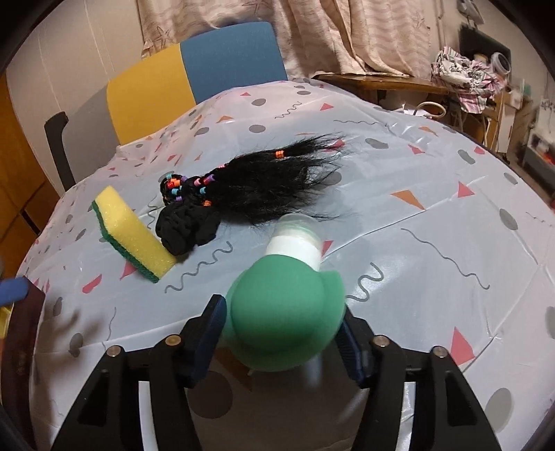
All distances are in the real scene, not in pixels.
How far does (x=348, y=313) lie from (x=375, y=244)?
0.069 meters

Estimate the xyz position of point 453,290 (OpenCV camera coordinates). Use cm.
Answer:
(12.1, 3.3, 10.5)

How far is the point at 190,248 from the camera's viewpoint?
0.579 feet

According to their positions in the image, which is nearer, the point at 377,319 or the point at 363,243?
the point at 377,319

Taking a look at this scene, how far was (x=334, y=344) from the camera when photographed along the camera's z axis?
4.21 inches

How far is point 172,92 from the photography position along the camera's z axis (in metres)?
0.613

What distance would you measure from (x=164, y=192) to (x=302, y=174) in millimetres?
148

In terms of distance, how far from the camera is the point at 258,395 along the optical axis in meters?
0.095

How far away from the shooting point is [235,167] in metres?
0.180

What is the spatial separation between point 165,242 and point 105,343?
0.112 metres

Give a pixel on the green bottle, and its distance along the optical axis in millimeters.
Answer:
(284, 312), 87 millimeters

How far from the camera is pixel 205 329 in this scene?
0.266 ft

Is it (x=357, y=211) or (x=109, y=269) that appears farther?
(x=109, y=269)

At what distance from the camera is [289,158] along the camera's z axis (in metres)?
0.166

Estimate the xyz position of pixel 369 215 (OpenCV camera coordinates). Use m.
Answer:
(0.076, -0.021, 0.162)

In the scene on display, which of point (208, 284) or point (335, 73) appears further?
point (335, 73)

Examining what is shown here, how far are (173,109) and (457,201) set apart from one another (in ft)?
2.997

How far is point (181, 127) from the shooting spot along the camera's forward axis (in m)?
0.532
